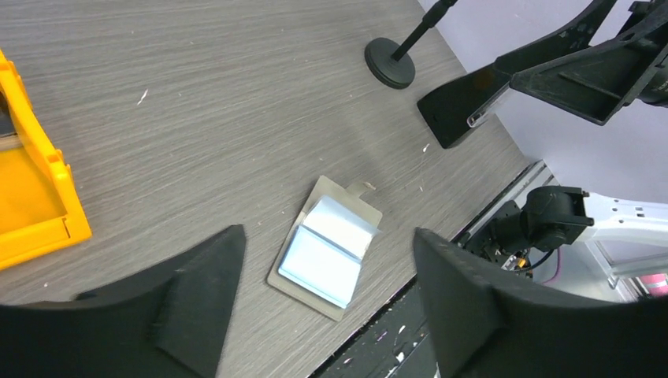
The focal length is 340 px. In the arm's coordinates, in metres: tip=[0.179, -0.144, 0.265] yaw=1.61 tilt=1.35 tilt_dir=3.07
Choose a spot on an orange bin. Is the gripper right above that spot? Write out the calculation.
Orange bin: pixel (38, 210)
Spot straight below the gripper: (215, 302)
Error right in the picture ≈ -0.170 m
Error up in the picture ≈ 0.070 m
Picture right, in the arm's axes = (cos(yaw), sin(yaw)) = (cos(1.61), sin(1.61)) = (-0.039, 0.999)
Picture up, in the arm's axes = (-sin(yaw), cos(yaw)) = (-0.999, -0.039)
Move = error right × picture right + error up × picture up = -0.170 × (-0.039, 0.999) + 0.070 × (-0.999, -0.039) = (-0.063, -0.173) m
New position = tip + move = (0.179, -0.144) + (-0.063, -0.173) = (0.116, -0.317) m
Distance to move = √((-0.063)² + (-0.173)²) = 0.184 m
Lined up (within 0.02 m)? 0.184 ≥ 0.02, so no
